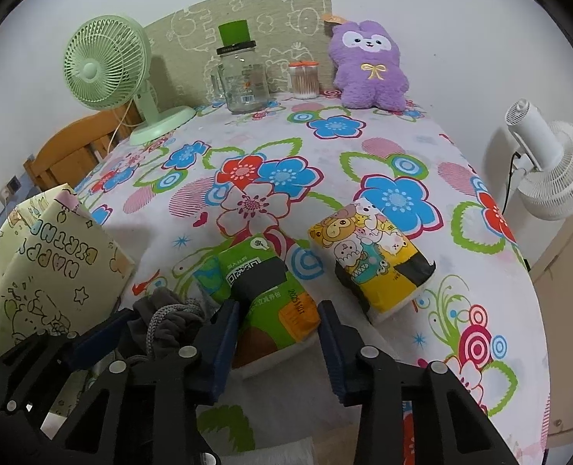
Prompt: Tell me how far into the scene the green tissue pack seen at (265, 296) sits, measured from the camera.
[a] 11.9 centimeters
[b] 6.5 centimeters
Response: [a]

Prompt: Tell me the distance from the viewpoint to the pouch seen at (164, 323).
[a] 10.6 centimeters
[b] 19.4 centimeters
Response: [a]

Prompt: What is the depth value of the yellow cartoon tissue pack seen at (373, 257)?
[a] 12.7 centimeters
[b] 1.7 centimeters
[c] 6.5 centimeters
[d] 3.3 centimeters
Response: [a]

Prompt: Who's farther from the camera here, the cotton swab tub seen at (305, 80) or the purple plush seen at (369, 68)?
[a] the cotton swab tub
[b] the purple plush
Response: [a]

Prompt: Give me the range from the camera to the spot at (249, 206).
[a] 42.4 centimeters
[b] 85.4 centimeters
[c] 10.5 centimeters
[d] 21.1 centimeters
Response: [d]

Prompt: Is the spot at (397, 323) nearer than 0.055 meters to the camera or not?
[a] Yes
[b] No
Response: [b]

